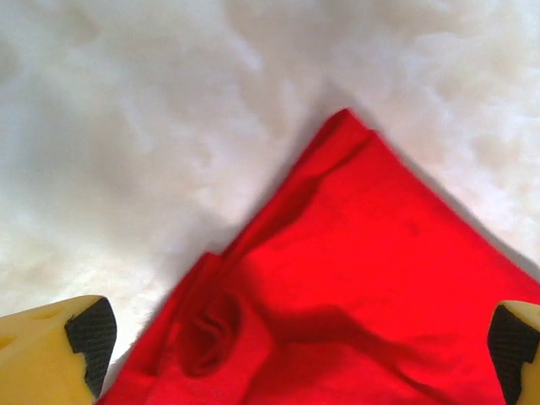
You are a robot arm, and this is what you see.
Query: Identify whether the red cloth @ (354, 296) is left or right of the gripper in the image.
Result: right
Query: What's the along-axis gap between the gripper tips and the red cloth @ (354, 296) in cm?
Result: 5.6 centimetres
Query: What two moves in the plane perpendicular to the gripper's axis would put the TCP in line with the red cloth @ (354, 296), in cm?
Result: 2.3 centimetres to the right; 4.5 centimetres down
